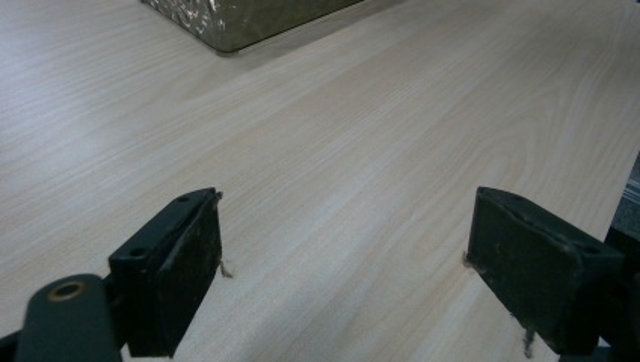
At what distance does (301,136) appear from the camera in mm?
205

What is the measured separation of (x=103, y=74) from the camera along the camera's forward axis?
233 mm

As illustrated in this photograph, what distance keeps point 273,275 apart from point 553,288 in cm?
10.7

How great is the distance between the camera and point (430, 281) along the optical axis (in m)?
0.149

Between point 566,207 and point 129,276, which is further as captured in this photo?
point 566,207

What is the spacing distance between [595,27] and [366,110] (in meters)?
0.302

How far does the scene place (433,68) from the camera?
0.267 meters

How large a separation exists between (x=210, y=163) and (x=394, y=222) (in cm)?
10.7

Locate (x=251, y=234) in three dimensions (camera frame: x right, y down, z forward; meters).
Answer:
(-0.033, 0.026, 0.159)

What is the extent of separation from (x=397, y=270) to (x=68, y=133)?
0.203 metres

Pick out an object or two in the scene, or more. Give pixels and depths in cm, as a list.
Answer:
- bin [240, 23]: 24.5 cm

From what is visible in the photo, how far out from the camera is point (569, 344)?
0.213 feet

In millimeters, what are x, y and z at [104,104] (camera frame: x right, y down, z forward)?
(-141, -50, 212)

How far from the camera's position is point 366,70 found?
0.258 meters

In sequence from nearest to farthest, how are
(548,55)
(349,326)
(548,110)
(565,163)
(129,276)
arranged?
(129,276)
(349,326)
(565,163)
(548,110)
(548,55)

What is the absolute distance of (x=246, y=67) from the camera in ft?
0.821

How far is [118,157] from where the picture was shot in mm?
184

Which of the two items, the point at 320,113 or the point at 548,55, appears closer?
the point at 320,113
